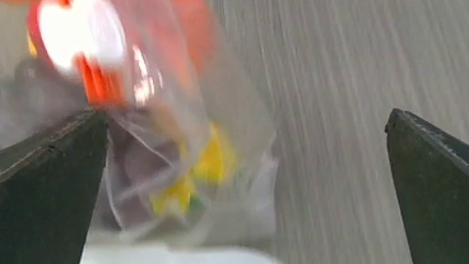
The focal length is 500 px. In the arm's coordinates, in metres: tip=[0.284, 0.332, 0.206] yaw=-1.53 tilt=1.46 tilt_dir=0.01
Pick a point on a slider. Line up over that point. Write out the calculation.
Slider: pixel (79, 32)
Going straight down, the gripper lands at: (178, 257)
Gap right in the image ≈ -0.042 m
Gap up in the image ≈ -0.010 m (as if seen from straight overhead; perspective puts the point's pixel above the landing spot)
Image right, in the arm's axes = (cos(yaw), sin(yaw)) = (cos(-1.53), sin(-1.53)) = (0.041, -0.999)
Image up, in the arm's axes = (-sin(yaw), cos(yaw)) = (0.999, 0.041)
Move = gap right × image right + gap up × image up = -0.042 × (0.041, -0.999) + (-0.010) × (0.999, 0.041) = (-0.012, 0.042) m
New position = tip + move = (0.284, 0.332) + (-0.012, 0.042) = (0.272, 0.374) m
Length of the move = √((-0.012)² + 0.042²) = 0.044 m
Lined up before moving (within 0.02 m)? 0.044 ≥ 0.02, so no
